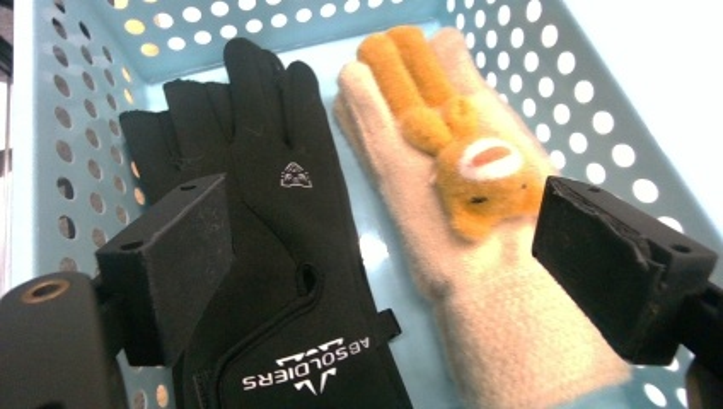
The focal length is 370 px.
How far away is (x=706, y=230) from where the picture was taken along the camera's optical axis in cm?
11.7

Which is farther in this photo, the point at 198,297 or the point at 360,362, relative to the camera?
the point at 360,362

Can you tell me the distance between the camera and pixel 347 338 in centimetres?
14.4

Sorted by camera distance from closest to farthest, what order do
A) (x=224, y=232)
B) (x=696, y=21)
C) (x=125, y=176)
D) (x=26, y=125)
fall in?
(x=224, y=232) < (x=26, y=125) < (x=125, y=176) < (x=696, y=21)

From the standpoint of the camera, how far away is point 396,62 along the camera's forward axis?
195 millimetres

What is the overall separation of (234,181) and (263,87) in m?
0.056

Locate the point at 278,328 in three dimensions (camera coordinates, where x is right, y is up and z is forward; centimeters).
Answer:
(-3.1, -4.6, 13.8)

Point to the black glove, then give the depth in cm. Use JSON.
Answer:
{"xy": [282, 256], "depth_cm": 15.1}

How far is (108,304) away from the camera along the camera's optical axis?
0.064 metres

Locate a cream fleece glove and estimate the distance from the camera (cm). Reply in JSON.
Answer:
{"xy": [478, 282], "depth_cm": 14.3}

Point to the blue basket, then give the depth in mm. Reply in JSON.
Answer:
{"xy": [60, 128], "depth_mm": 135}

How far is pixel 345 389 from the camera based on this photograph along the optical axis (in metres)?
0.137

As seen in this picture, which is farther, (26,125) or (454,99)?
(454,99)

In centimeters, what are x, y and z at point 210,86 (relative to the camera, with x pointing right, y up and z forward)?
(-7.5, 5.9, 18.2)

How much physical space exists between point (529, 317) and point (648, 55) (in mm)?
222

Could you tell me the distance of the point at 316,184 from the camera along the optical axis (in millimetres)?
170

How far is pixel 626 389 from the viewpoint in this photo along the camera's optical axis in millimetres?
164

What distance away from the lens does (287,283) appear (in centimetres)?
14.7

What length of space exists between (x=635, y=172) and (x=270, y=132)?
0.150 meters

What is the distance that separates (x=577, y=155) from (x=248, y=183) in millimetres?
143
